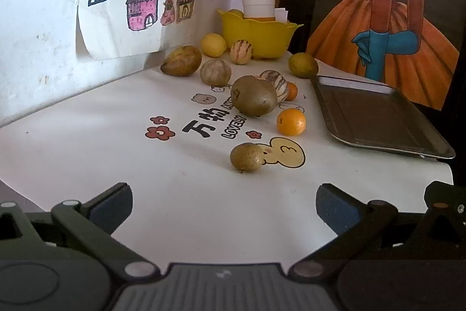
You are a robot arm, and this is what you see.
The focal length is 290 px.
**Should a gripper that must stay clear of the small orange @ (291, 120) avoid moving left from the yellow lemon-like fruit @ (213, 45), as seen by the camera?**
no

**If the yellow lemon-like fruit @ (213, 45) were moved slightly leftward in the frame, would it get farther from the small orange @ (291, 120) in the image?**
yes

**If depth is the z coordinate along the optical axis, pointing away from the lens, is the depth of the yellow lemon-like fruit @ (213, 45) lower than that of the large brown kiwi-like fruit @ (255, 98)?**
no

